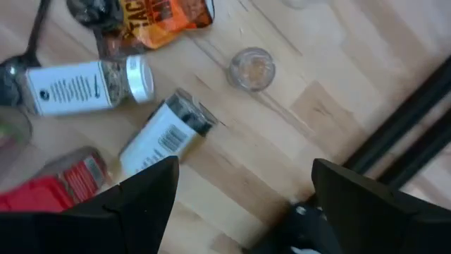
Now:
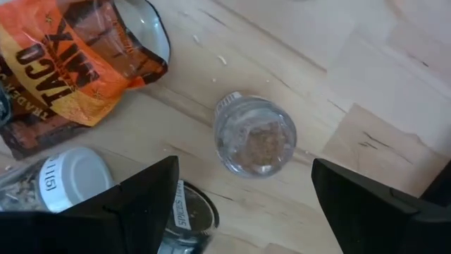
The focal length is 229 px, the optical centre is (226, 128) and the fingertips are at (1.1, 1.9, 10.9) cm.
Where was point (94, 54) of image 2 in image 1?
[175, 2]
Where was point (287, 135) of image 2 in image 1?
[270, 68]
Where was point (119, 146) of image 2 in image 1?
[164, 68]
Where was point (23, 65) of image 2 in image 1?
[125, 2]
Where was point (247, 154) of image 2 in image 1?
[248, 71]
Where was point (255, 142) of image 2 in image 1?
[253, 67]
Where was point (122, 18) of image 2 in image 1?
out of view
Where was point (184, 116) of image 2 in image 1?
[210, 59]
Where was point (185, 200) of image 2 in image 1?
[200, 107]
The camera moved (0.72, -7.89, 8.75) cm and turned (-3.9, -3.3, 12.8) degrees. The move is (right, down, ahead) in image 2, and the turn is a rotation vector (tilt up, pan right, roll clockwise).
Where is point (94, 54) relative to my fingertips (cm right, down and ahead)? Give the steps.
Match in image 1: (175, 2)
Lens distortion: small
With the camera's turn undone = (175, 2) rotated by (3.9, 3.3, -12.8) degrees = (158, -3)
Disparity in x = 158 - 94 = 64 px
Pixels from centre = 158 - 226 = -68 px
Depth = (focal length * move right - pixels from centre * move ahead) / disparity = (229 * 0.72 - (-68) * 8.75) / 64 = (164.88 - (-595)) / 64 = 759.88 / 64 = 11.9 cm
Right of the camera = (x - centre x) * depth / focal length = (94 - 226) * 11.9 / 229 = -6.9 cm
Down from the camera = (y - centre y) * depth / focal length = (54 - 128) * 11.9 / 229 = -3.8 cm
From the fingertips = (right, down, depth) - fingertips = (-6.9, -3.8, 11.9) - (1.1, 1.9, 10.9) = (-8.0, -5.7, 1.0) cm
Would closing now pinch that exact spot? no
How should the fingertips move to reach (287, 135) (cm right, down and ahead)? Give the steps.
Match in image 1: (270, 68)
Lens distortion: small
With the camera's turn undone = (270, 68) rotated by (3.9, 3.3, -12.8) degrees = (268, 40)
Disparity in y = 40 - 135 = -95 px
Pixels from centre = 40 - 128 = -88 px
Depth = (focal length * move down - pixels from centre * move ahead) / disparity = (229 * (-7.89) - (-88) * 8.75) / (-95) = (-1806.81 - (-770)) / (-95) = -1036.81 / (-95) = 10.9 cm
Right of the camera = (x - centre x) * depth / focal length = (287 - 226) * 10.9 / 229 = 2.9 cm
Down from the camera = (y - centre y) * depth / focal length = (135 - 128) * 10.9 / 229 = 0.3 cm
From the fingertips = (right, down, depth) - fingertips = (2.9, 0.3, 10.9) - (1.1, 1.9, 10.9) = (1.8, -1.6, 0.0) cm
Would closing now pinch that exact spot? maybe
